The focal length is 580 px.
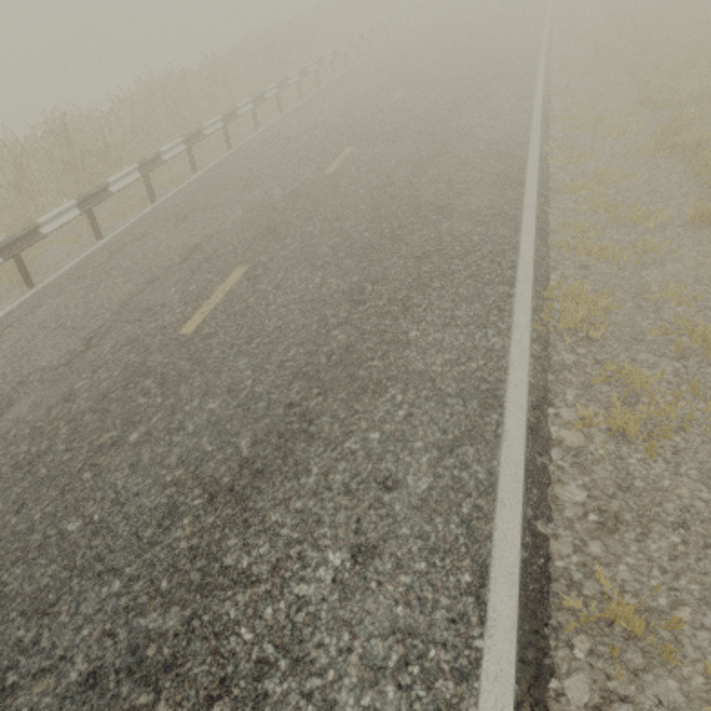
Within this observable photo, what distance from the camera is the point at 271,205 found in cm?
1007

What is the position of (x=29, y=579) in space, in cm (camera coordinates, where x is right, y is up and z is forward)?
(-231, -159, 383)

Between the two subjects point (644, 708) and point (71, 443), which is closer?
point (644, 708)

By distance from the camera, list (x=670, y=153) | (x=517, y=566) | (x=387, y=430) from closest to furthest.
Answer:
(x=517, y=566) → (x=387, y=430) → (x=670, y=153)

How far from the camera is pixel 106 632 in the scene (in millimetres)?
3450

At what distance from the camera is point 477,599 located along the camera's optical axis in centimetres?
356

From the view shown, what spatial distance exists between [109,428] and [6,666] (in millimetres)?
2263

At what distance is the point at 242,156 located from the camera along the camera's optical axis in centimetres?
1383

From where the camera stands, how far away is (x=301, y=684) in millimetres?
3153

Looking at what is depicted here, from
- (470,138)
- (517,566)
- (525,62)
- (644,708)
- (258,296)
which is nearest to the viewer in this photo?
(644,708)

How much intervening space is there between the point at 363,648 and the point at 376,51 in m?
27.9

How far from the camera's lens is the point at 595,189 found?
9.17 meters

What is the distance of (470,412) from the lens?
196 inches

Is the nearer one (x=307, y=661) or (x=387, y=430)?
(x=307, y=661)

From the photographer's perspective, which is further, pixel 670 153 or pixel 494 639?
pixel 670 153

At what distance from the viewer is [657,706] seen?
3.17 m

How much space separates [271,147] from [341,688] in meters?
13.0

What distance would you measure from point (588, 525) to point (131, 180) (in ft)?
34.2

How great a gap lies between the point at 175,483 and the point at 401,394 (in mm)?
2101

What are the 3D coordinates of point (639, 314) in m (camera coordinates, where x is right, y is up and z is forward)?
(2.80, 0.40, 6.26)
